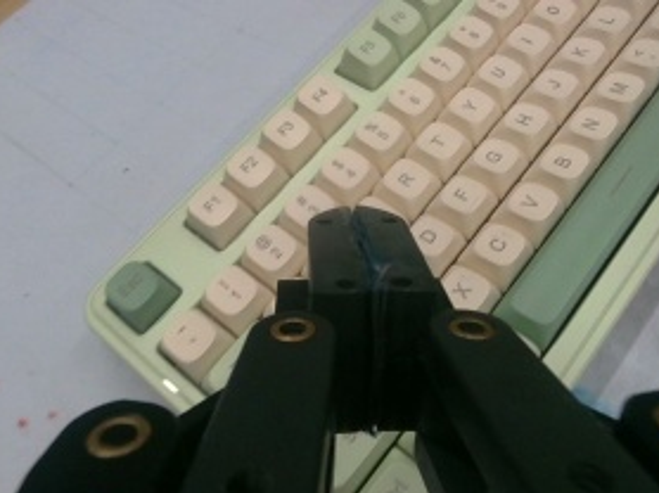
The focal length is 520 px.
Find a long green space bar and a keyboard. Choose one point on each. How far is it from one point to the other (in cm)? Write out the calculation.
Long green space bar: at (539, 302), depth ≈ 14.8 cm
Keyboard: at (525, 122), depth ≈ 17.5 cm
Offset across the image ≈ 6.1 cm
Depth offset = 17.5 - 14.8 = 2.7 cm
Straight-line distance = √(offset across the image² + depth offset²) = √(6.1² + 2.7²) = 6.7 cm
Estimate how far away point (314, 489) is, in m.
0.05
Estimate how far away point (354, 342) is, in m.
0.09
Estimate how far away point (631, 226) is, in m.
0.16
